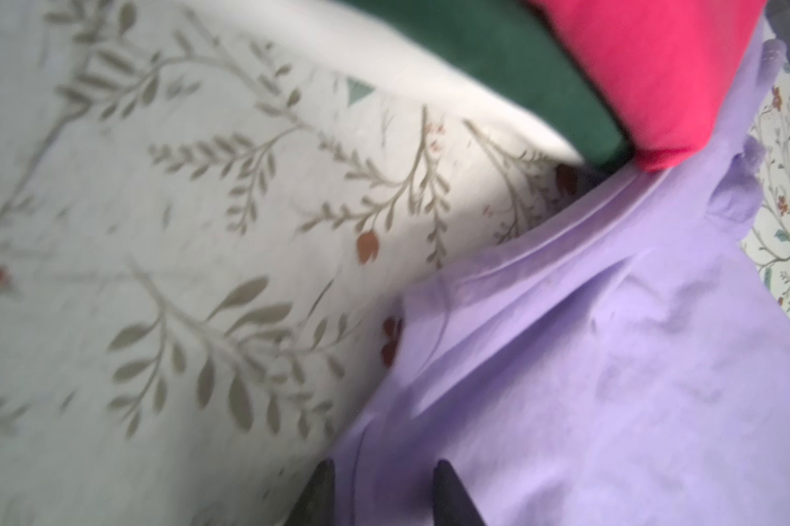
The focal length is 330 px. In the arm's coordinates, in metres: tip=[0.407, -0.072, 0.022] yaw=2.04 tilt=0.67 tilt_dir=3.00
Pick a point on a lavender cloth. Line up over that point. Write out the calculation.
Lavender cloth: at (634, 411)
Where the gripper would land: (365, 468)
Error right in the image ≈ 0.131 m
Error up in the image ≈ 0.002 m
Image right, in the arm's axes = (cos(yaw), sin(yaw)) = (cos(2.04), sin(2.04)) = (-0.452, 0.892)
Image up, in the arm's axes = (-sin(yaw), cos(yaw)) = (-0.892, -0.452)
Move = error right * image right + error up * image up = 0.131 * (-0.452, 0.892) + 0.002 * (-0.892, -0.452) = (-0.061, 0.116) m
Target = tip + move = (0.407, -0.072) + (-0.061, 0.116) = (0.346, 0.044) m
Distance to move = sqrt((-0.061)^2 + 0.116^2) = 0.131 m
Already lined up (within 0.02 m)? 0.131 >= 0.02, so no
